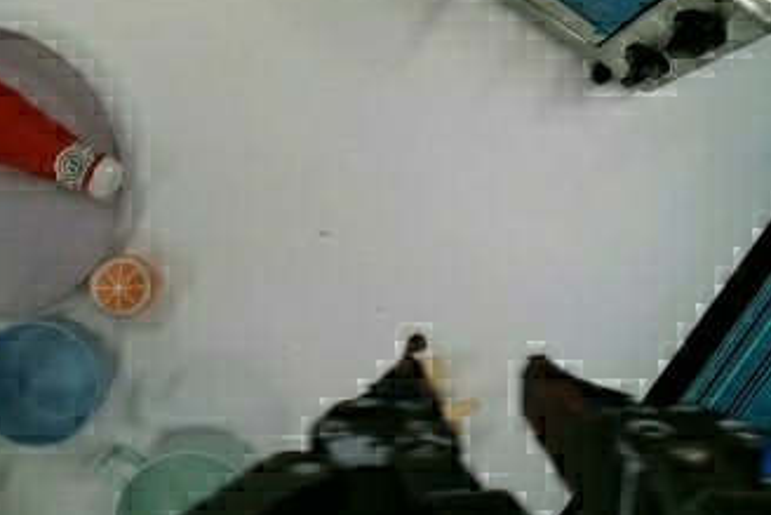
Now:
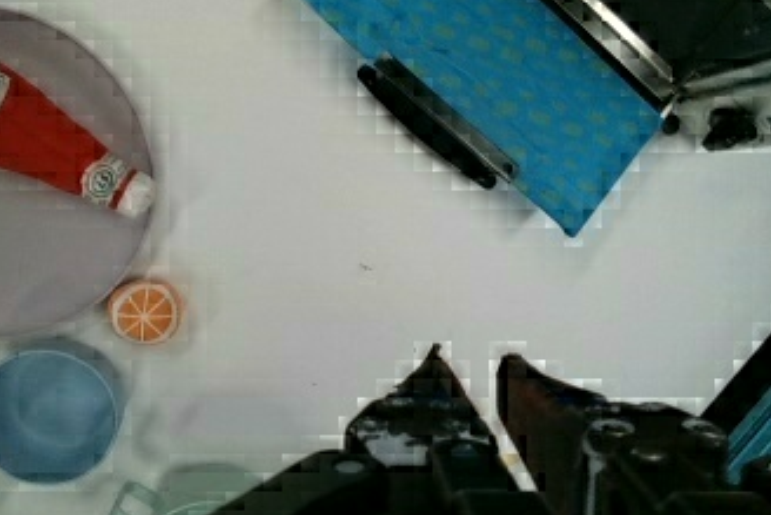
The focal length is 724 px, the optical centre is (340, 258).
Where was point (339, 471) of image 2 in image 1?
on the gripper
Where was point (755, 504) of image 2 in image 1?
on the gripper
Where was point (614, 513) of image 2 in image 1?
on the gripper
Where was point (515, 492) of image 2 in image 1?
on the gripper
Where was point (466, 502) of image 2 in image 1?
on the gripper
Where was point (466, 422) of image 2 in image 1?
on the gripper
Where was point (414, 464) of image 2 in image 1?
on the gripper
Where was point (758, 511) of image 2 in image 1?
on the gripper
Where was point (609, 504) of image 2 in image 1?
on the gripper
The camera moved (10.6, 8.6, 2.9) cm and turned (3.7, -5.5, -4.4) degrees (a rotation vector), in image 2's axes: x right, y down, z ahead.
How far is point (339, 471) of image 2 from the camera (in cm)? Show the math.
In image 1: it moves with the camera, so can't triangulate
Estimated depth ≈ 10.5 cm
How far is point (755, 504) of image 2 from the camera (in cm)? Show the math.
In image 1: it moves with the camera, so can't triangulate
Estimated depth ≈ 9.0 cm
